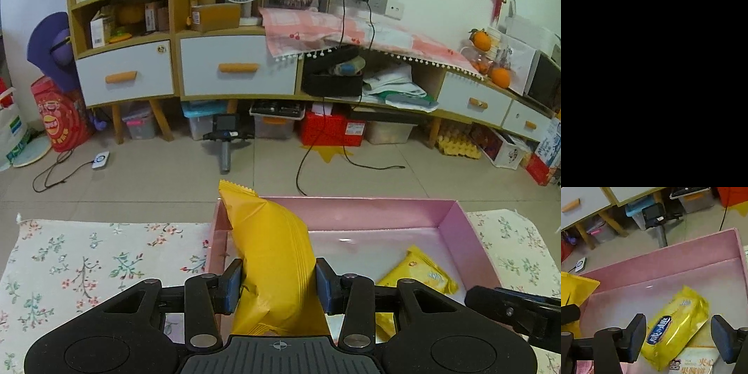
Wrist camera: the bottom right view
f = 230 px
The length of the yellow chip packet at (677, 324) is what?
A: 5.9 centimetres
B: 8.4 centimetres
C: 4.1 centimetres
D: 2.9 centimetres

B: 8.4 centimetres

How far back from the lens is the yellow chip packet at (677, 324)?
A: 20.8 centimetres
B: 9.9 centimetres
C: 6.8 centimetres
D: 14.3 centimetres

A: 20.8 centimetres

